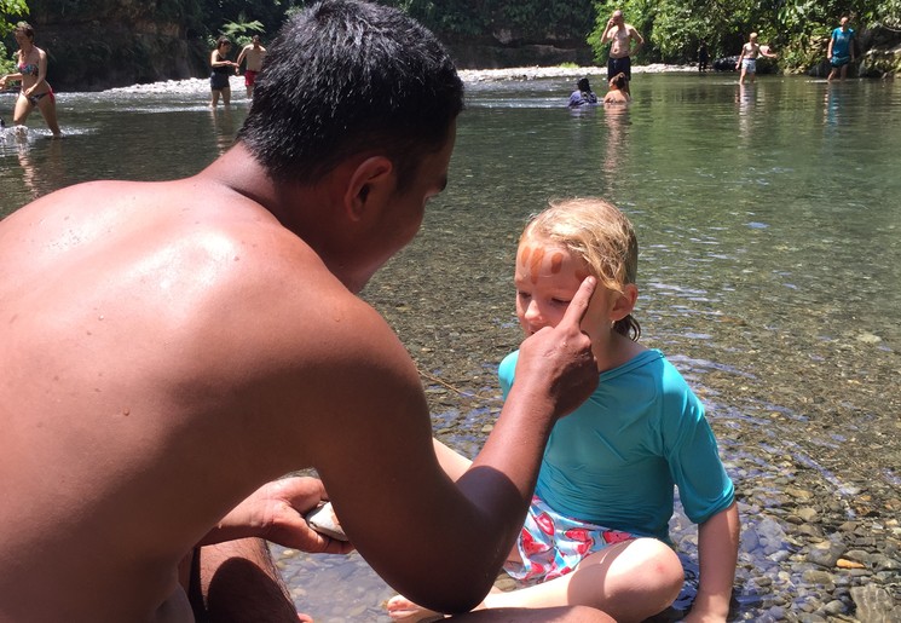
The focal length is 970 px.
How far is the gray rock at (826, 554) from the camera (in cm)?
244.3
